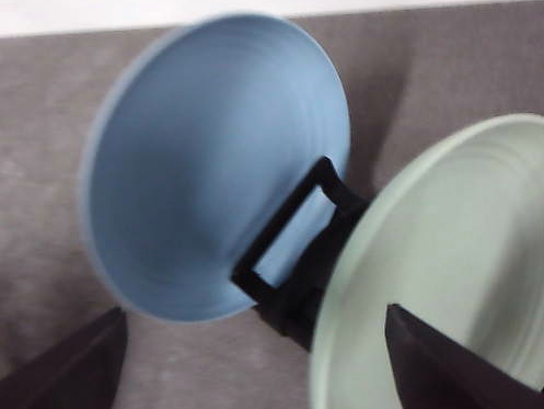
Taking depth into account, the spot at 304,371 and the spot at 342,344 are 16.4 cm apart.
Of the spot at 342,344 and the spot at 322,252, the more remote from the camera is the spot at 322,252.
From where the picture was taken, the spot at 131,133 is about 27.8 cm away.
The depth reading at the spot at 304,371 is 35.5 cm.
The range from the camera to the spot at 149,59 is 25.1 cm.
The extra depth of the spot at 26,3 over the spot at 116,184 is 33.0 cm.
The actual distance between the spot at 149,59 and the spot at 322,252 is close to 18.9 cm.
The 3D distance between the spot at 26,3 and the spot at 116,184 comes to 46.1 cm.
